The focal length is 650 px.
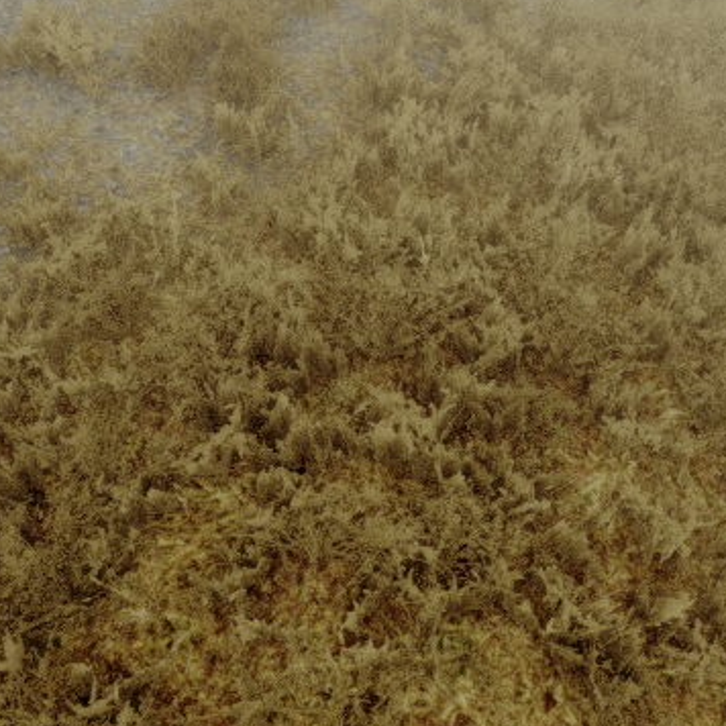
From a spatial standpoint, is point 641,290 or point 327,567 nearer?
point 327,567

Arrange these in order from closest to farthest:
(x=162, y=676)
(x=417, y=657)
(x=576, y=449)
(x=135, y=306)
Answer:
(x=417, y=657) < (x=162, y=676) < (x=576, y=449) < (x=135, y=306)

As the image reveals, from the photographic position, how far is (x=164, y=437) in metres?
3.64

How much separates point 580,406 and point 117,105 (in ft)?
12.6

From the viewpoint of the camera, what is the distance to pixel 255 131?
15.2 feet

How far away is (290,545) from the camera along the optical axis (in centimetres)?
315

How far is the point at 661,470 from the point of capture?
11.3 feet

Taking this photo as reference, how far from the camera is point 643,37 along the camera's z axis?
18.4ft

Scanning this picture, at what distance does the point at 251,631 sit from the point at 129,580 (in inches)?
25.8

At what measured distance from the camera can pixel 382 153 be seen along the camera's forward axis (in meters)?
4.79

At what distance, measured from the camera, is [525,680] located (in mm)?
2925

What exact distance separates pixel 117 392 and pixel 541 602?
2.45m

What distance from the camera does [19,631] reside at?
2.74 m

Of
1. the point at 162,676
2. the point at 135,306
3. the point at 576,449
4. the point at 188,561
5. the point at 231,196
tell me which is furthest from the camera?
the point at 231,196

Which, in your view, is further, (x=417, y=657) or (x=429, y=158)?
(x=429, y=158)

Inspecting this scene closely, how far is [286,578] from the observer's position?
3214mm

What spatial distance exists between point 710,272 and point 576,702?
112 inches

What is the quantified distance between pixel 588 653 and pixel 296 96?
432cm

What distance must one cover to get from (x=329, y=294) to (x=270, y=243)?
2.77 ft

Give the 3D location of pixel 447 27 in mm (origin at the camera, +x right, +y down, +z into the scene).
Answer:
(734, -2781, 5437)

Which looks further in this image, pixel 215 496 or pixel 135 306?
pixel 135 306

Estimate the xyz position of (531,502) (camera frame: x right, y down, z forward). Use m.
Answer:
(0.85, 0.70, 3.15)

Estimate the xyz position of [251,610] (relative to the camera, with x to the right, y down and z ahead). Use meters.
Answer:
(-0.50, 1.17, 3.13)
